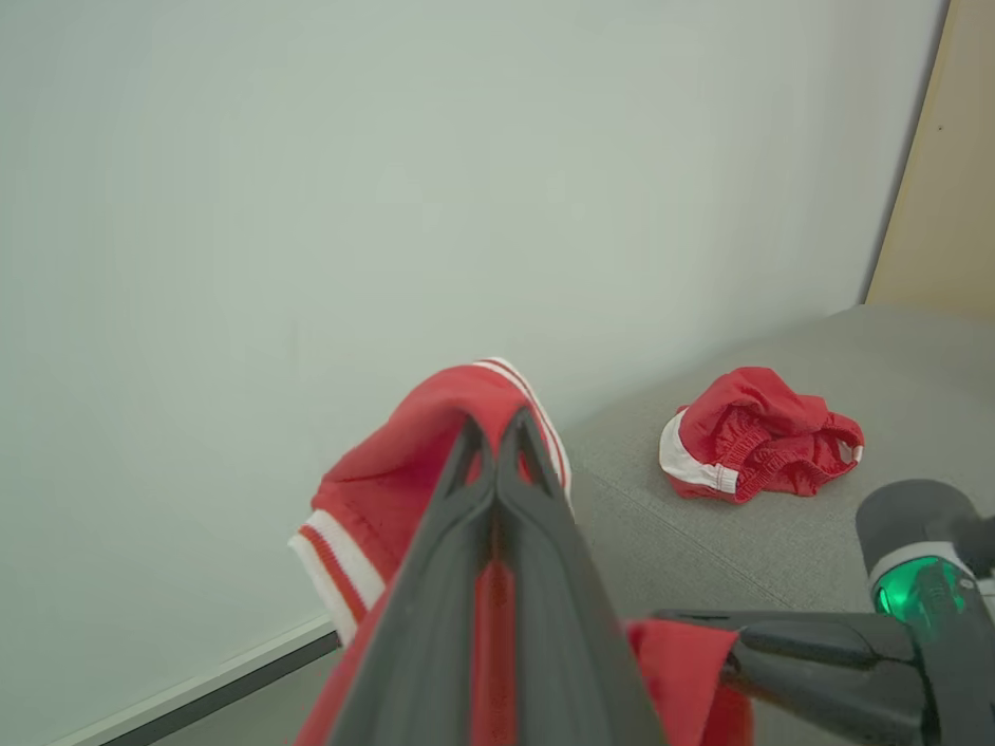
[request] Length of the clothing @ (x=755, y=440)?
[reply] ~214 millimeters
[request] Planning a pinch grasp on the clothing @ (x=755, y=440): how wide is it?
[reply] ~126 millimeters
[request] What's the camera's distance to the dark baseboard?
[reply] ~679 millimeters
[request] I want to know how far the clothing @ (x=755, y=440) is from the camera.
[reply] ~519 millimeters
